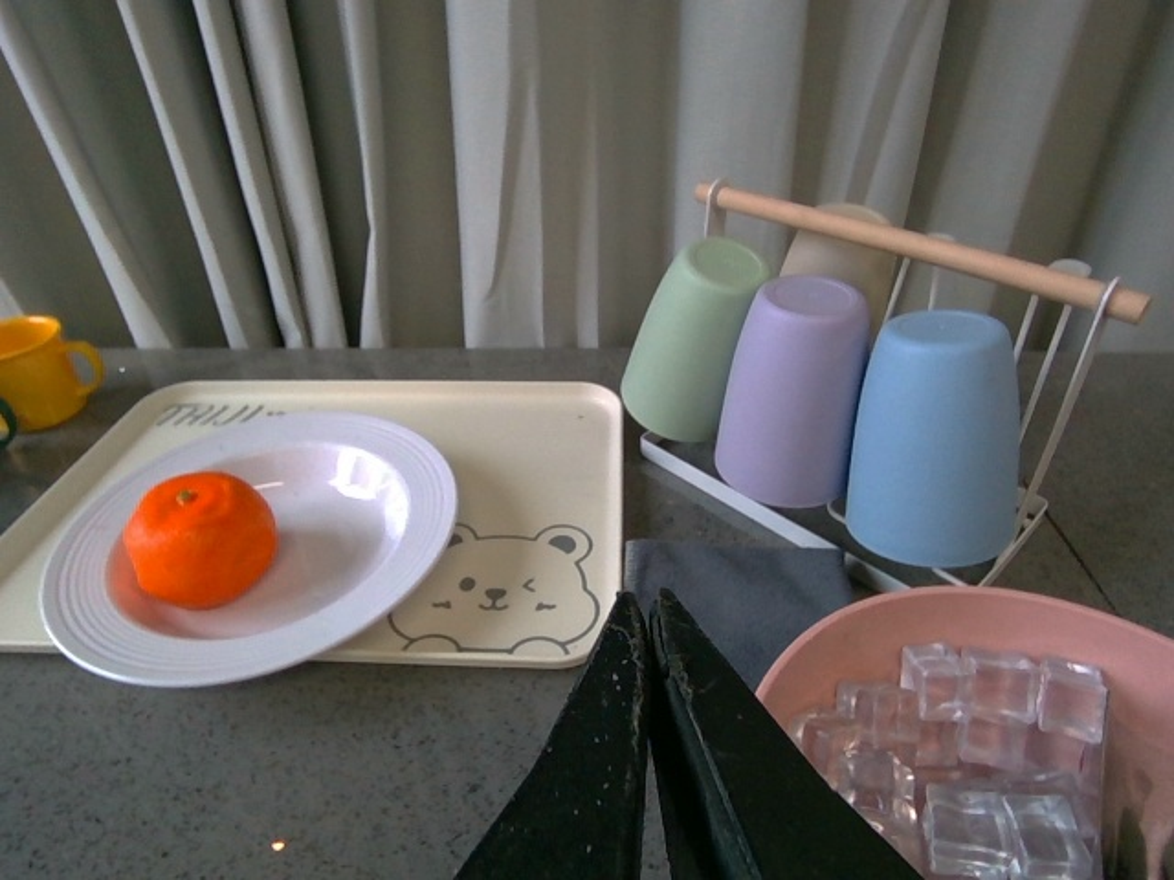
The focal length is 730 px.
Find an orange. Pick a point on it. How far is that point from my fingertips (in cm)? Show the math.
Where the fingertips would meet: at (644, 612), depth: about 10.0 cm
Orange: at (202, 530), depth: about 36.6 cm
Forward = object depth - fingertip depth = 36.6 - 10.0 = 26.6 cm
Right of the fingertips: about -20.2 cm
Down from the fingertips: about 1.9 cm
Distance = sqrt(forward^2 + right^2 + down^2) = sqrt(26.6^2 + (-20.2)^2 + 1.9^2) = 33.5 cm
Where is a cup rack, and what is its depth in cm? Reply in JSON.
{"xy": [1061, 283], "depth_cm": 32.8}
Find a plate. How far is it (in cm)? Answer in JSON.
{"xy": [360, 494], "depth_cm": 46.4}
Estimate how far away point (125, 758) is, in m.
0.326
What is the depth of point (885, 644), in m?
0.278
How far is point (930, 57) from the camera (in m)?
0.479
